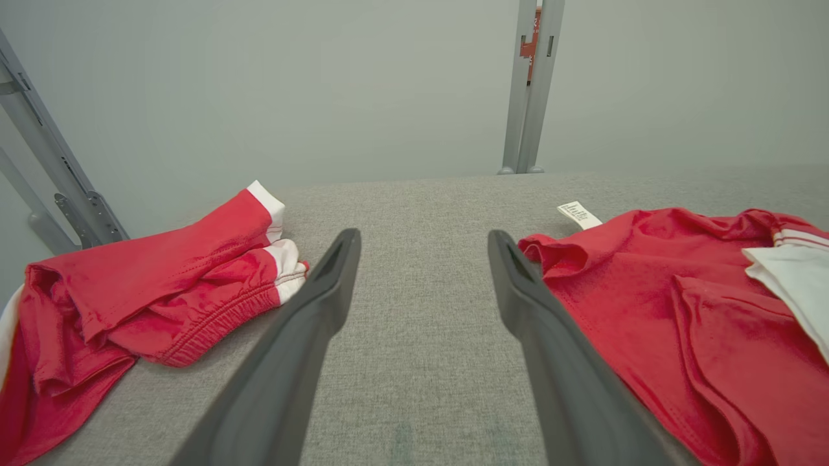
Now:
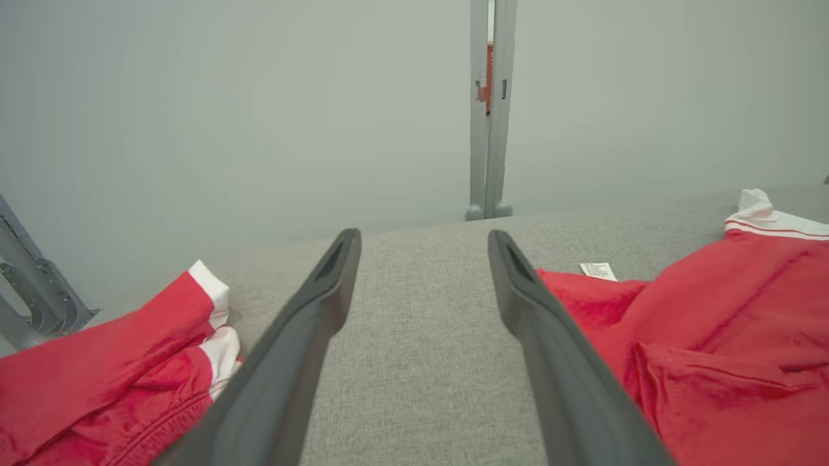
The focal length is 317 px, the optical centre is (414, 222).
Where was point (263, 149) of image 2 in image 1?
[303, 95]
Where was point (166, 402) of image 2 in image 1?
[237, 288]
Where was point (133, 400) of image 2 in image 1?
[203, 289]
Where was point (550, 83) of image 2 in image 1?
[598, 44]
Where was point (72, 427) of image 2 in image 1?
[150, 306]
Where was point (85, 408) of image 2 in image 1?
[160, 291]
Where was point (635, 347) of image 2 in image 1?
[669, 278]
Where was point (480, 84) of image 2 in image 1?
[526, 39]
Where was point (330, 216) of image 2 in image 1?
[362, 168]
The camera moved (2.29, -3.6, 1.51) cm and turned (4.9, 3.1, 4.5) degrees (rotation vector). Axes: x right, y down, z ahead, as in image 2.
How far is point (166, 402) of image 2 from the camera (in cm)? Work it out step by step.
Same point in image 1: (237, 288)
Lens distortion: too large to triangulate
Depth: about 18.0 cm
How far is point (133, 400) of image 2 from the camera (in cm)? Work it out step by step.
Same point in image 1: (203, 289)
Lens distortion: too large to triangulate
Depth: about 19.4 cm
